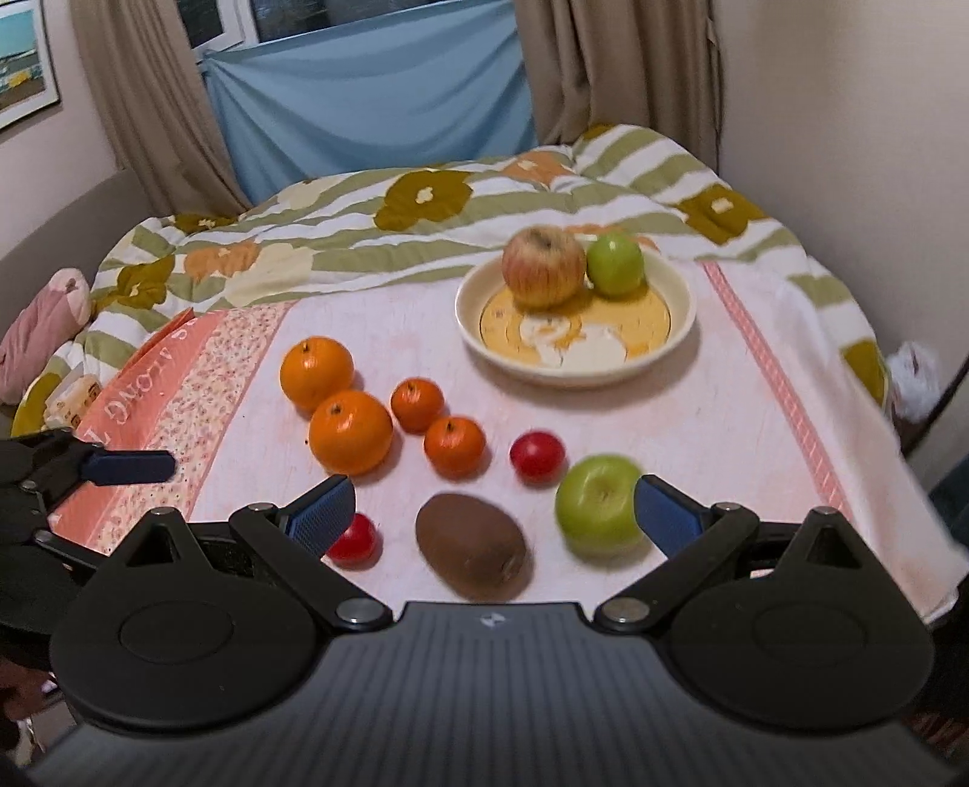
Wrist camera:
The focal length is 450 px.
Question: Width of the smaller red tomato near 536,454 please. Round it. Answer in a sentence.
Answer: Side to side, the width of the smaller red tomato near 536,454 is about 3 cm.

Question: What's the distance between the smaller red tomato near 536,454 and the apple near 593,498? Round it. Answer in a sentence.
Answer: Between the smaller red tomato near 536,454 and the apple near 593,498, the distance is 6 cm.

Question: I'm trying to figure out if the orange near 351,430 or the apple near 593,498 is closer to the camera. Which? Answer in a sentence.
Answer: Between the apple near 593,498 and the orange near 351,430, the nearer to the camera turns out to be the apple.

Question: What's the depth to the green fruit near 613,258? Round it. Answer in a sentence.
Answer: The z-distance from the camera to the green fruit near 613,258 is 37 cm.

